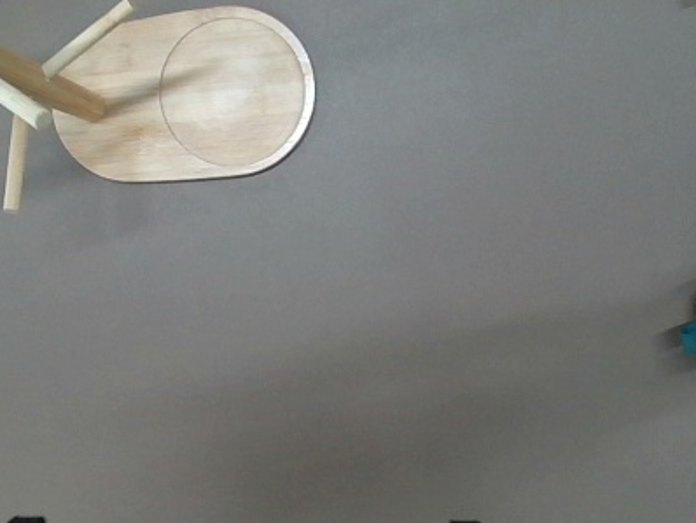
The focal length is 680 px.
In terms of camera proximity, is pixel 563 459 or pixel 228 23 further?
pixel 563 459

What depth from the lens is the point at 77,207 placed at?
0.559 m

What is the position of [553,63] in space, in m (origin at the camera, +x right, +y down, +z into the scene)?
(0.164, -0.159, 0.563)

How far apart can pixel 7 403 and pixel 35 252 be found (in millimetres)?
136

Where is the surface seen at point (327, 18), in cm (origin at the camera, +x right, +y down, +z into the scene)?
(-1.7, -19.7, 55.4)

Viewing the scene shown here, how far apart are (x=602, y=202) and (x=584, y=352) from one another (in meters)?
0.125

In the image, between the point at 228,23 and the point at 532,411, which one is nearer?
the point at 228,23

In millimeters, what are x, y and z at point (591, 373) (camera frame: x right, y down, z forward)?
(203, 94, 583)

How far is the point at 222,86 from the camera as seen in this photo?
1.810 feet

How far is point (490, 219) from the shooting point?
571 mm

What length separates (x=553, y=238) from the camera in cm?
57.4

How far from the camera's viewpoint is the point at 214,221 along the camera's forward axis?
0.564 metres

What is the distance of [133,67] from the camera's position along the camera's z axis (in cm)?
54.8

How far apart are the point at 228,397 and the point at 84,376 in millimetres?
127

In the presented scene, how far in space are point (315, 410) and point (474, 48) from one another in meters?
0.327

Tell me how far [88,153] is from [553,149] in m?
0.384

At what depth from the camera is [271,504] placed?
0.584 meters

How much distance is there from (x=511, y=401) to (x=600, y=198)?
0.183 metres

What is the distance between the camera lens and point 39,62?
0.549 metres

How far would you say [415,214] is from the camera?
1.865 ft
